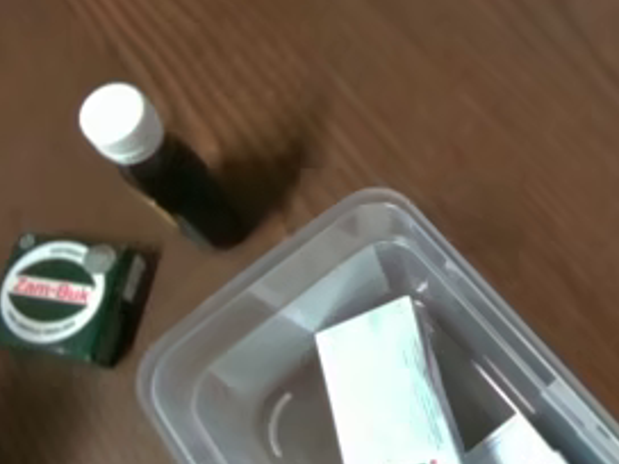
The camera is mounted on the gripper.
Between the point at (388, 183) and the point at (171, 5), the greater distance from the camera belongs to the point at (171, 5).
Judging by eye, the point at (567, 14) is 435 mm from the camera.
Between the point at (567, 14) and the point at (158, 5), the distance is 260 mm.
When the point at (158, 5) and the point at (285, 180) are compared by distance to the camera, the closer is the point at (285, 180).
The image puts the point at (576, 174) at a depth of 393 mm.
